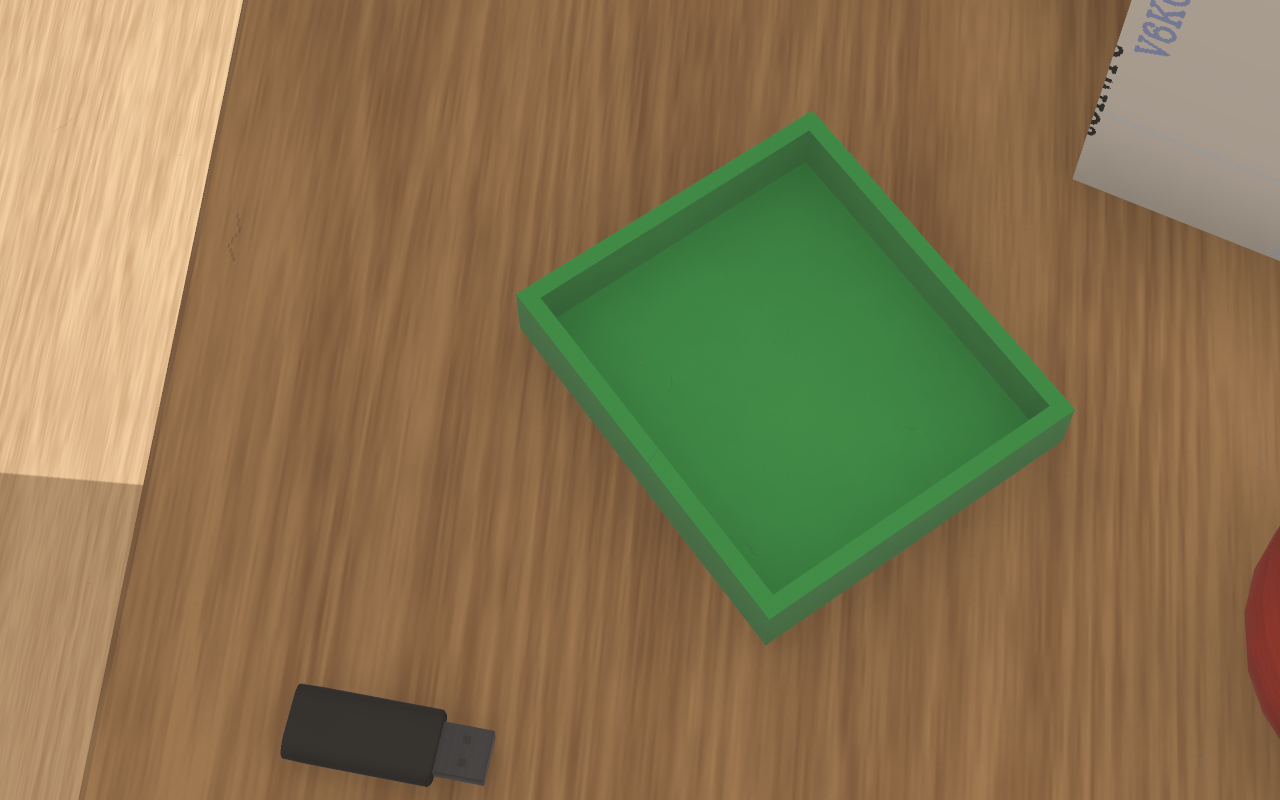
the tray at pixel (792, 373) camera range = 54.8 cm
lens-to-USB stick at pixel (383, 738) distance = 50.3 cm
sensor-to-point (381, 227) distance = 56.9 cm
point (796, 363) range from camera = 54.9 cm
straight-line distance the tray at pixel (792, 373) to point (647, 325) = 3.8 cm
